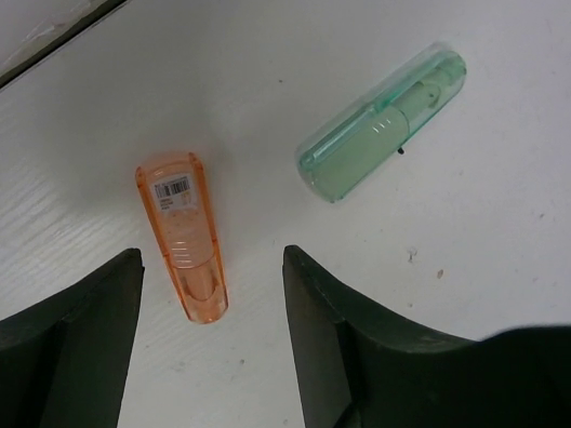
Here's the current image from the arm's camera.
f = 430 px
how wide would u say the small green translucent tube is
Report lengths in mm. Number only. 27
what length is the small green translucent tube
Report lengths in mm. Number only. 87
